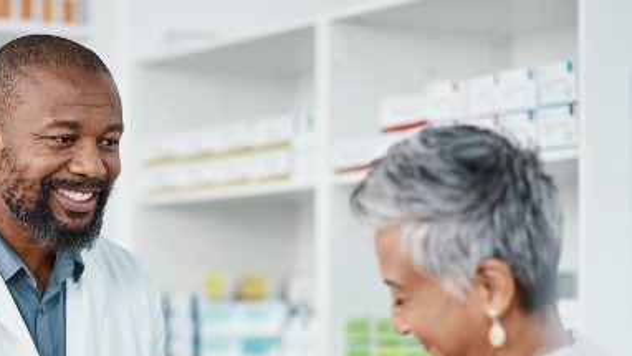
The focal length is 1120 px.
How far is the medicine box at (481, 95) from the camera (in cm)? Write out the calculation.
Edges: (481, 75), (481, 115)
Actual size ≈ 10.3 cm
Apparent size = 115 − 75 = 40 px
Distance = focal length × actual size ÷ apparent size = 1120 × 10.3 ÷ 40 = 288.4 cm
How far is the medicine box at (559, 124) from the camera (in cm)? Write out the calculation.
Edges: (557, 105), (557, 150)
Actual size ≈ 10.7 cm
Apparent size = 150 − 105 = 45 px
Distance = focal length × actual size ÷ apparent size = 1120 × 10.7 ÷ 45 = 266.3 cm
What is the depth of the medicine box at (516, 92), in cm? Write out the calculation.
Edges: (517, 68), (517, 110)
Actual size ≈ 10.5 cm
Apparent size = 110 − 68 = 42 px
Distance = focal length × actual size ÷ apparent size = 1120 × 10.5 ÷ 42 = 280.0 cm
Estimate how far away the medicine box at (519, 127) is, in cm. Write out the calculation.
Edges: (496, 125), (535, 125)
Actual size ≈ 9.6 cm
Apparent size = 535 − 496 = 39 px
Distance = focal length × actual size ÷ apparent size = 1120 × 9.6 ÷ 39 = 275.7 cm
